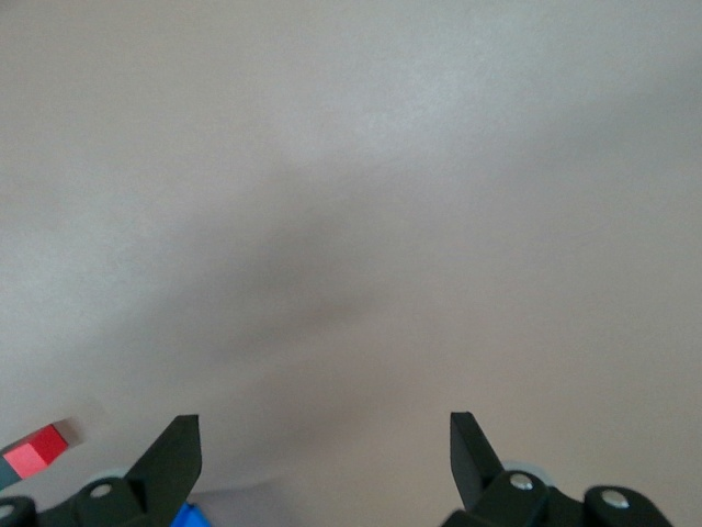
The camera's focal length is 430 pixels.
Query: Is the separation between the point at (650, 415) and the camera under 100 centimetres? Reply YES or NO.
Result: YES
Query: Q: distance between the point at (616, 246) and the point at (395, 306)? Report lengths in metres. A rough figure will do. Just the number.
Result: 0.24
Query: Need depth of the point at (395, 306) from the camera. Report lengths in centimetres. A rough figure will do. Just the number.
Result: 46
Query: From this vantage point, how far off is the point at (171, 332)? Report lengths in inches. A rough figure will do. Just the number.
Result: 18
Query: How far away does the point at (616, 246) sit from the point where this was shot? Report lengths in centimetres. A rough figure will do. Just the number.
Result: 44
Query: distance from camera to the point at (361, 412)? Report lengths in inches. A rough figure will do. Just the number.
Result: 19
